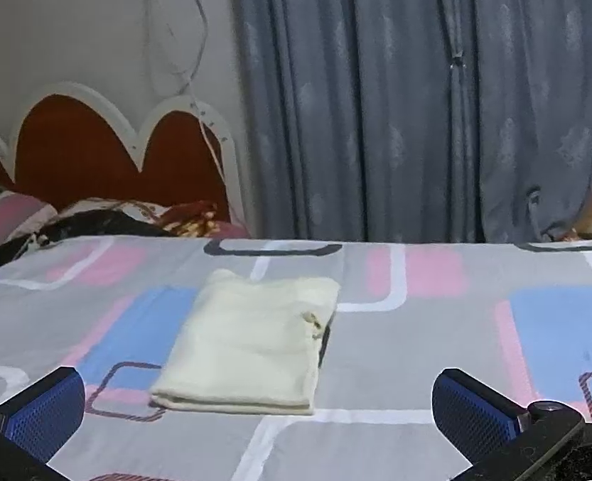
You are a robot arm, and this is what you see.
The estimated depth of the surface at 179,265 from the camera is 91.2 cm.
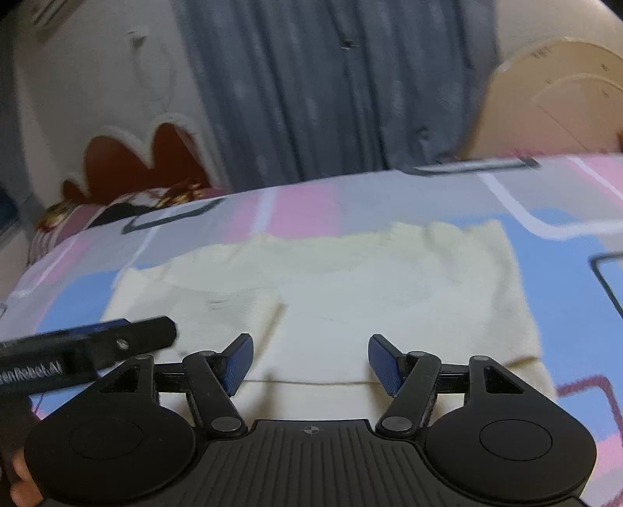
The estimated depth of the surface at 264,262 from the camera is 32.0 cm.
